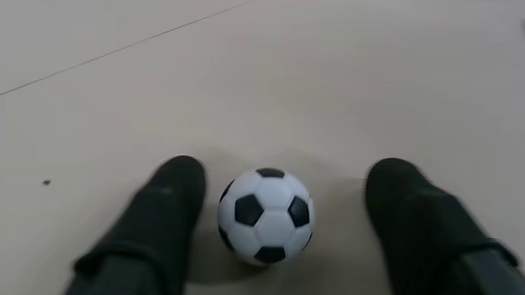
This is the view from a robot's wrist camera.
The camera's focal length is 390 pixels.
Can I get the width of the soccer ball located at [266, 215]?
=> Roughly 0.023 metres
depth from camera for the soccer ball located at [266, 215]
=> Roughly 0.085 metres
